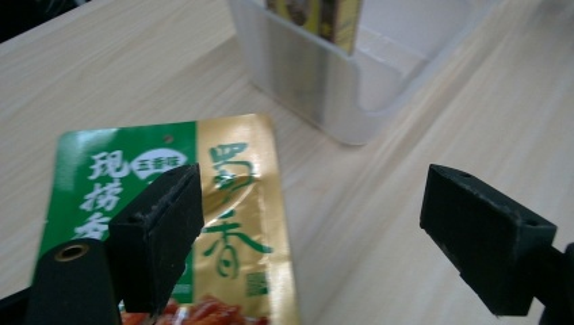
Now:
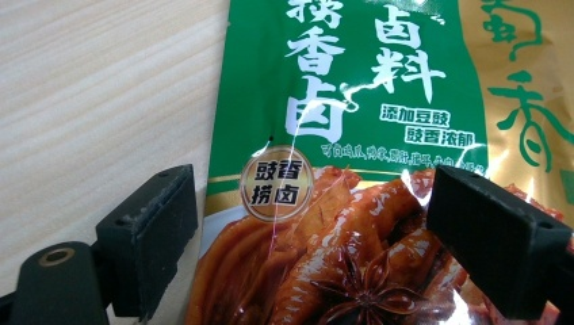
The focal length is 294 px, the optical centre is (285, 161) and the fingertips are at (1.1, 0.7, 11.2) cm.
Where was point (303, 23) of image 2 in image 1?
[88, 212]
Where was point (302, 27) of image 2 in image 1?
[86, 215]
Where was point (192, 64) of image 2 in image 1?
[24, 251]
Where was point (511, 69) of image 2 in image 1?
[221, 210]
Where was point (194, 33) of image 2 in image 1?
[28, 228]
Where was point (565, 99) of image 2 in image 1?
[261, 219]
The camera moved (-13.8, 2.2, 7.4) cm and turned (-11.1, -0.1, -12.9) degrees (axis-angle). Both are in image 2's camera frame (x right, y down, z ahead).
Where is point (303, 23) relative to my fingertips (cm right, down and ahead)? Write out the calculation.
Match in image 1: (88, 212)
Lens distortion: small
With the camera's turn undone = (88, 212) rotated by (11.1, 0.1, 12.9) degrees = (89, 110)
Shift in x = 89 - 303 = -214 px
Pixels from centre = 89 - 285 = -196 px
Depth = (focal length * move right - pixels from centre * move ahead) / shift = (294 * (-13.8) - (-196) * 7.4) / (-214) = (-4057.2 - (-1450.4)) / (-214) = -2606.8 / (-214) = 12.2 cm
Right of the camera = (x - centre x) * depth / focal length = (303 - 285) * 12.2 / 294 = 0.7 cm
Down from the camera = (y - centre y) * depth / focal length = (23 - 161) * 12.2 / 294 = -5.7 cm
From the fingertips = (right, down, depth) - fingertips = (0.7, -5.7, 12.2) - (1.1, 0.7, 11.2) = (-0.4, -6.4, 1.0) cm
Is that point where the fingertips would close? no
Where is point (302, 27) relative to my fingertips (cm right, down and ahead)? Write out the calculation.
Match in image 1: (86, 215)
Lens distortion: small
With the camera's turn undone = (86, 215) rotated by (11.1, 0.1, 12.9) degrees = (86, 113)
Shift in x = 86 - 302 = -216 px
Pixels from centre = 86 - 285 = -199 px
Depth = (focal length * move right - pixels from centre * move ahead) / shift = (294 * (-13.8) - (-199) * 7.4) / (-216) = (-4057.2 - (-1472.6)) / (-216) = -2584.6 / (-216) = 12.0 cm
Right of the camera = (x - centre x) * depth / focal length = (302 - 285) * 12.0 / 294 = 0.7 cm
Down from the camera = (y - centre y) * depth / focal length = (27 - 161) * 12.0 / 294 = -5.5 cm
From the fingertips = (right, down, depth) - fingertips = (0.7, -5.5, 12.0) - (1.1, 0.7, 11.2) = (-0.4, -6.2, 0.8) cm
Is that point where the fingertips would close? no
